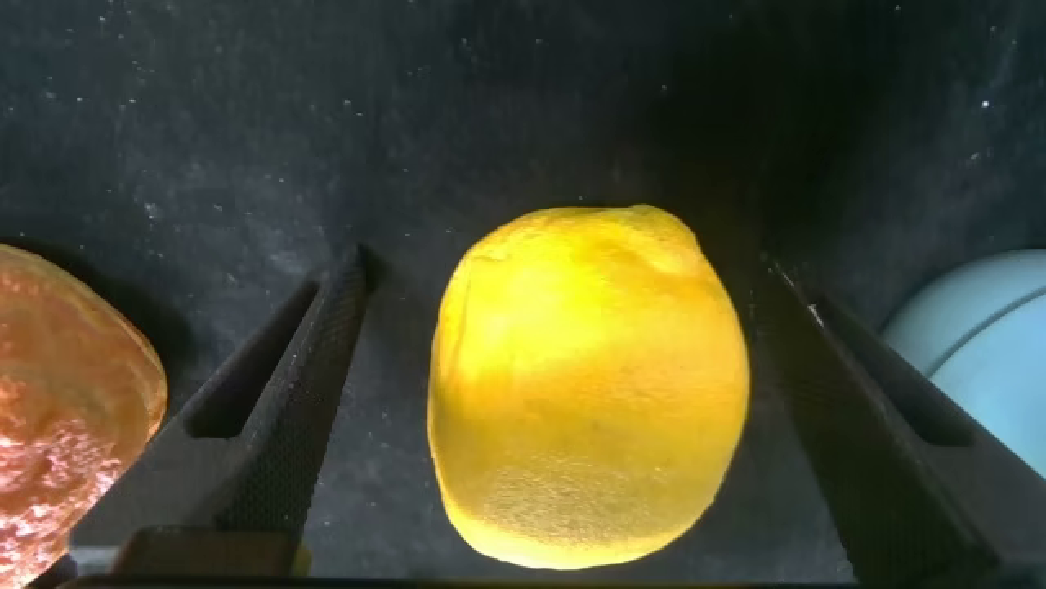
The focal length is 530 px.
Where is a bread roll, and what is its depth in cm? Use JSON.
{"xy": [82, 370], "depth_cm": 10.7}
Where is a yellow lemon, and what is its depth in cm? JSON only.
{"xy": [590, 378], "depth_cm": 8.7}
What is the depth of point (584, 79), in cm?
10.3
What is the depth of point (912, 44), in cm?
10.6
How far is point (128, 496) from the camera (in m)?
0.071
